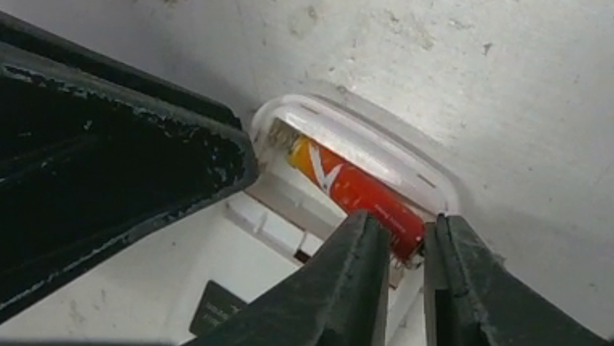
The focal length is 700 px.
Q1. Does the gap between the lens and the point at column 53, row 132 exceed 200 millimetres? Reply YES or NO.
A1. NO

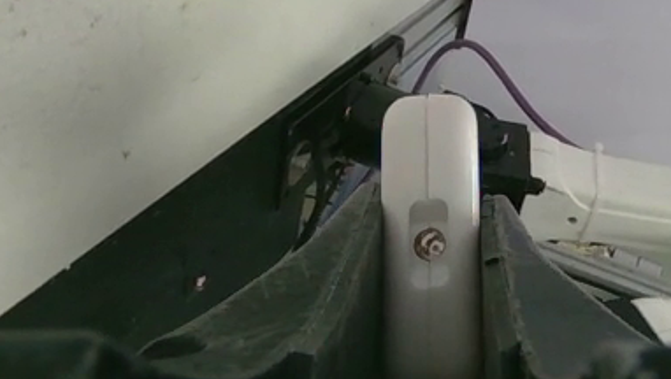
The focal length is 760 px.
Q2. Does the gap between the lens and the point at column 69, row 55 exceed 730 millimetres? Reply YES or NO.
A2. NO

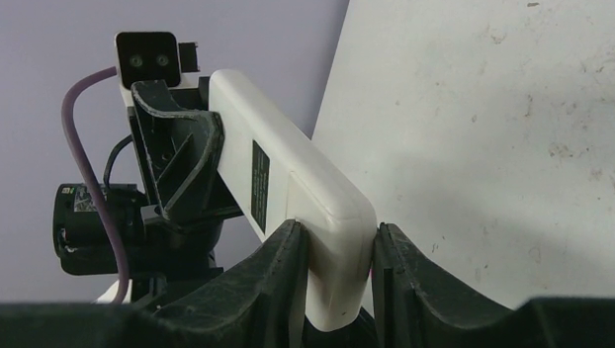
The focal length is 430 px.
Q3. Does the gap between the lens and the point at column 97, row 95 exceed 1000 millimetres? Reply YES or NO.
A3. NO

